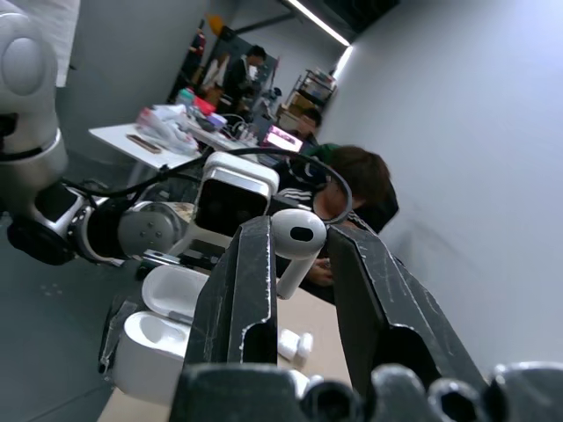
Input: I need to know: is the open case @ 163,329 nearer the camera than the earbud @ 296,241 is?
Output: No.
